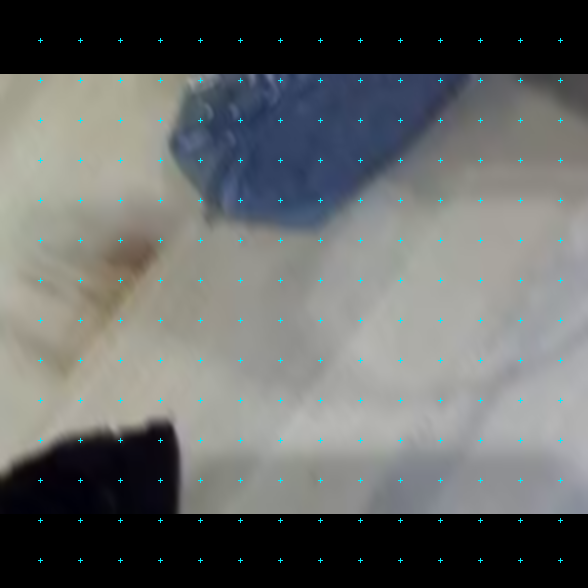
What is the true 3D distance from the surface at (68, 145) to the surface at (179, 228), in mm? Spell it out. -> Sixty-six millimetres.
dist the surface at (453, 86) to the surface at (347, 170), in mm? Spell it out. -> Sixty-five millimetres.
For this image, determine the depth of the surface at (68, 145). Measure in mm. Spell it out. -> Four hundred sixty-three millimetres.
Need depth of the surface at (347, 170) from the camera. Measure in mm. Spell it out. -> Four hundred thirty-three millimetres.
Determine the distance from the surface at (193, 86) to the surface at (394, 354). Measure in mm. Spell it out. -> One hundred forty-two millimetres.
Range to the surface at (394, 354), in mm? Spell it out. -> Four hundred thirty-nine millimetres.
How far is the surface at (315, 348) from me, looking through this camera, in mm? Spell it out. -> Four hundred forty-one millimetres.
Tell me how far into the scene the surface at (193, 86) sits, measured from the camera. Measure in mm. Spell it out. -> Four hundred thirty-five millimetres.
